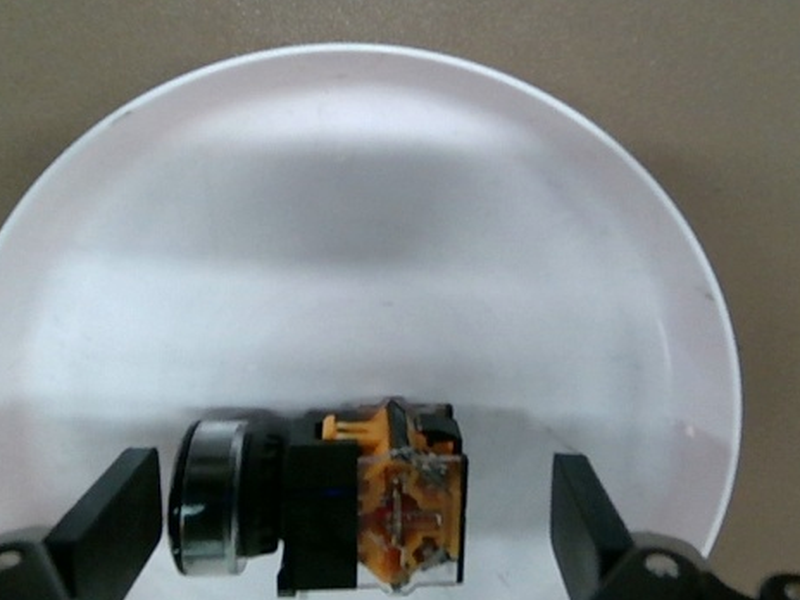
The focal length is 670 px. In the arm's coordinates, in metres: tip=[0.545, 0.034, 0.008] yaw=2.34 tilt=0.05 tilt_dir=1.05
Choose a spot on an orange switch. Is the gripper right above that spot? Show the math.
Orange switch: at (368, 500)
Where the gripper would land: (362, 469)
Offset right in the image ≈ 0.002 m
Offset up in the image ≈ -0.001 m
Image right, in the arm's axes = (cos(yaw), sin(yaw)) = (cos(2.34), sin(2.34)) = (-0.696, 0.718)
Image up, in the arm's axes = (-sin(yaw), cos(yaw)) = (-0.718, -0.696)
Move = offset right × image right + offset up × image up = 0.002 × (-0.696, 0.718) + (-0.001) × (-0.718, -0.696) = (-0.001, 0.002) m
New position = tip + move = (0.545, 0.034) + (-0.001, 0.002) = (0.544, 0.036) m
Distance to move = √((-0.001)² + 0.002²) = 0.002 m
Lined up (within 0.02 m)? 0.002 < 0.02, so yes
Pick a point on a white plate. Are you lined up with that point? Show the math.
White plate: at (350, 207)
Where the gripper would land: (362, 469)
Offset right in the image ≈ -0.001 m
Offset up in the image ≈ 0.064 m
Image right, in the arm's axes = (cos(yaw), sin(yaw)) = (cos(2.34), sin(2.34)) = (-0.696, 0.718)
Image up, in the arm's axes = (-sin(yaw), cos(yaw)) = (-0.718, -0.696)
Move = offset right × image right + offset up × image up = -0.001 × (-0.696, 0.718) + 0.064 × (-0.718, -0.696) = (-0.045, -0.045) m
New position = tip + move = (0.545, 0.034) + (-0.045, -0.045) = (0.500, -0.011) m
Distance to move = √((-0.045)² + (-0.045)²) = 0.064 m
Lined up (within 0.02 m)? 0.064 ≥ 0.02, so no
